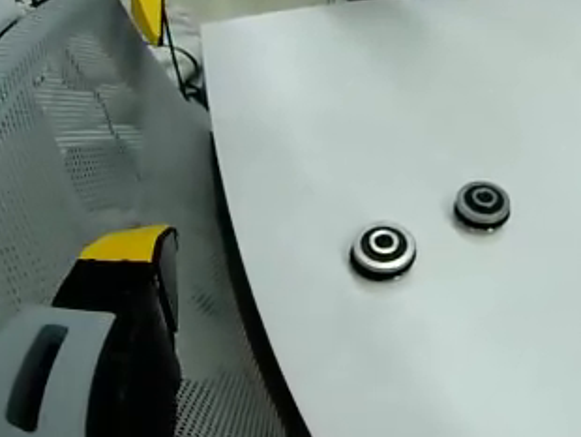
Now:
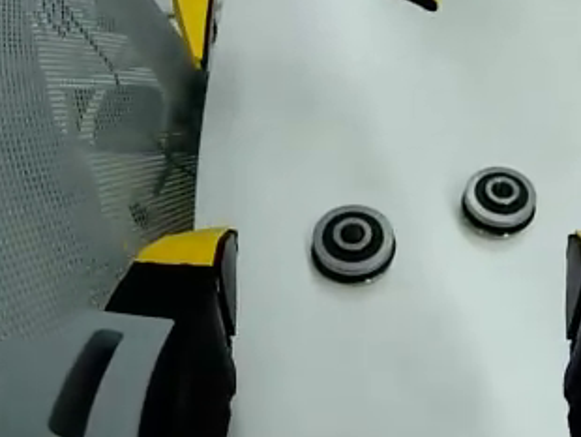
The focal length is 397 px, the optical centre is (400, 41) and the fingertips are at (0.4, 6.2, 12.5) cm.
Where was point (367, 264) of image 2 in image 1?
[396, 264]
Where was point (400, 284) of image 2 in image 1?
[421, 275]
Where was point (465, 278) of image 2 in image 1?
[468, 264]
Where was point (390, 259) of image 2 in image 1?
[413, 258]
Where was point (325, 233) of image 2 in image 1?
[362, 242]
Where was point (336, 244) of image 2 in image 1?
[372, 250]
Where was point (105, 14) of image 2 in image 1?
[126, 78]
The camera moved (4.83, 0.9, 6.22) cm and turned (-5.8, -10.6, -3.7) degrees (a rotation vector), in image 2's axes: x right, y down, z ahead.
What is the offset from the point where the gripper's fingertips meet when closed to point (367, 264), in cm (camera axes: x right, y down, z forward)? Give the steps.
Match in image 1: (396, 264)
Lens distortion: noticeable, but triangulation still works here
Corrected for the turn = (396, 264) rotated by (5.8, 10.6, 3.7) degrees = (456, 218)
Disparity in x = 456 - 367 = 89 px
Pixels from centre = 456 - 400 = 56 px
Depth = (focal length × move right - pixels from centre × move ahead) / disparity = (397 × 4.83 - 56 × 6.22) / 89 = (1917.51 - 348.32) / 89 = 1569.19 / 89 = 17.6 cm
Right of the camera ≈ -1.7 cm
Down from the camera ≈ 11.2 cm
Offset = (right, down, depth) - fingertips = (-1.7, 11.2, 17.6) - (0.4, 6.2, 12.5) = (-2.1, 5.0, 5.1) cm
If I closed now, would that point be between the fingertips? no
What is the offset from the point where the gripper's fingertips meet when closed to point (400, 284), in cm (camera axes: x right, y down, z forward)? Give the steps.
Match in image 1: (421, 275)
Lens distortion: noticeable, but triangulation still works here
Corrected for the turn = (421, 275) rotated by (5.8, 10.6, 3.7) degrees = (479, 231)
Disparity in x = 479 - 400 = 79 px
Pixels from centre = 479 - 400 = 79 px
Depth = (focal length × move right - pixels from centre × move ahead) / disparity = (397 × 4.83 - 79 × 6.22) / 79 = (1917.51 - 491.38) / 79 = 1426.13 / 79 = 18.1 cm
Right of the camera ≈ 0.0 cm
Down from the camera ≈ 12.8 cm
Offset = (right, down, depth) - fingertips = (0.0, 12.8, 18.1) - (0.4, 6.2, 12.5) = (-0.4, 6.6, 5.6) cm
If I closed now, would that point be between the fingertips? no
